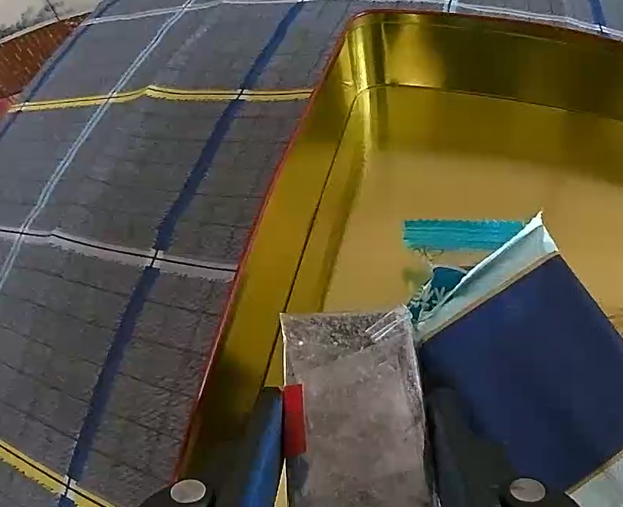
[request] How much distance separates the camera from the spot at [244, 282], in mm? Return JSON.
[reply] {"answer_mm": 137}
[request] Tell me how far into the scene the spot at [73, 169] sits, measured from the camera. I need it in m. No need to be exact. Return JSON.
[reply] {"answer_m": 0.26}
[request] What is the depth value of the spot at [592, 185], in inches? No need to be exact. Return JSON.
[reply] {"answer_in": 7}
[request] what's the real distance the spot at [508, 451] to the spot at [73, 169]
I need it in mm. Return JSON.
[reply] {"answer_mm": 267}
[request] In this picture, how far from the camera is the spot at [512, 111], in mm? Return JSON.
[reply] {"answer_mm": 211}
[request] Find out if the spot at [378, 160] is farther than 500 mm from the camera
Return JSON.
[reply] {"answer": false}
